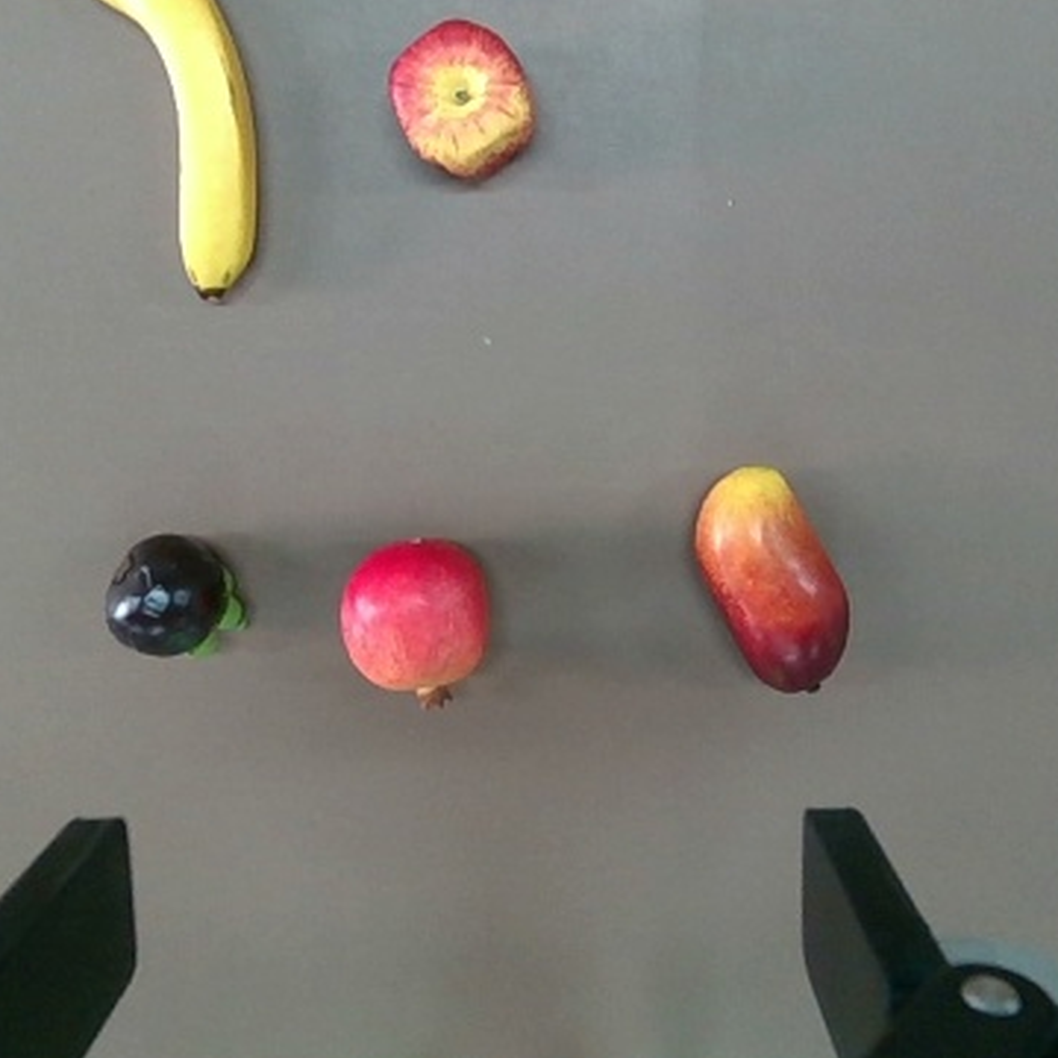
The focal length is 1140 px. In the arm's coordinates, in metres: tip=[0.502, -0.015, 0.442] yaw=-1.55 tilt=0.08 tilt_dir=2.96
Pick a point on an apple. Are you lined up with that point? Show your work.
Apple: pixel (456, 80)
Where the gripper would land: (541, 389)
Error right in the image ≈ -0.036 m
Error up in the image ≈ 0.155 m
Image right, in the arm's axes = (cos(yaw), sin(yaw)) = (cos(-1.55), sin(-1.55)) = (0.021, -1.000)
Image up, in the arm's axes = (-sin(yaw), cos(yaw)) = (1.000, 0.021)
Move = error right × image right + error up × image up = -0.036 × (0.021, -1.000) + 0.155 × (1.000, 0.021) = (0.154, 0.039) m
Goal = tip + move = (0.502, -0.015) + (0.154, 0.039) = (0.656, 0.024) m
Length of the move = √(0.154² + 0.039²) = 0.159 m
Lined up (within 0.02 m)? 0.159 ≥ 0.02, so no
